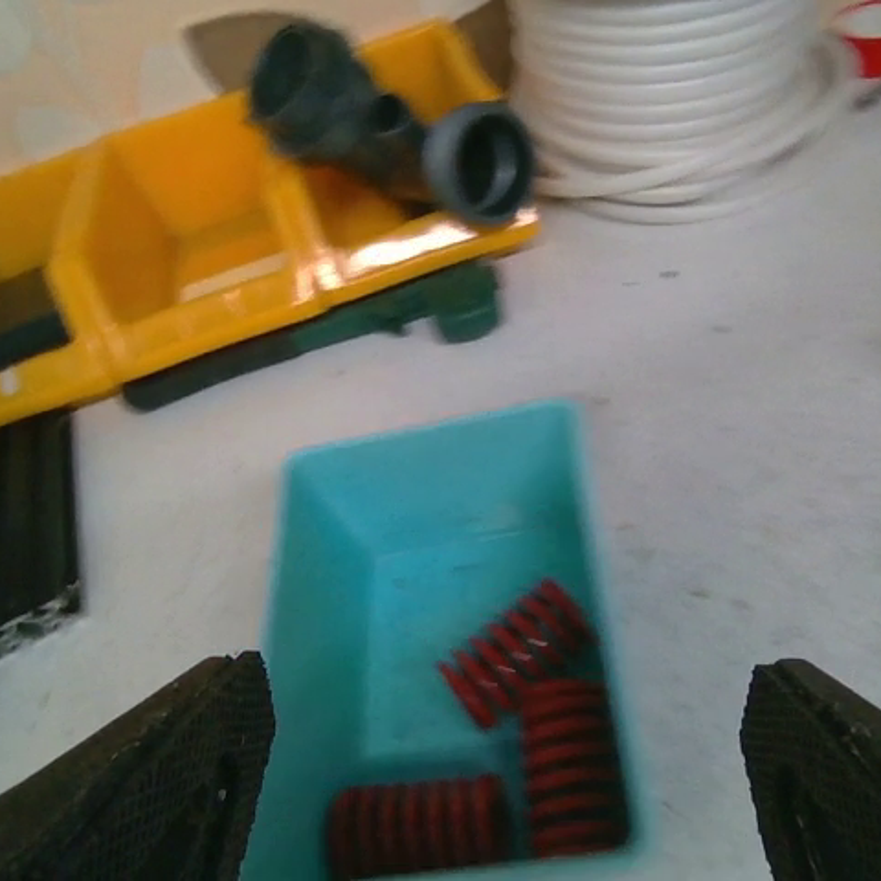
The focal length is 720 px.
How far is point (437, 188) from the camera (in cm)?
33.4
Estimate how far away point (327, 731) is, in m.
0.236
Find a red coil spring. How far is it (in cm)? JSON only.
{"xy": [544, 632], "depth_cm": 24.8}
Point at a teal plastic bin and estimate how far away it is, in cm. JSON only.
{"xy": [413, 533], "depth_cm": 29.3}
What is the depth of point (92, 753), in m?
0.067
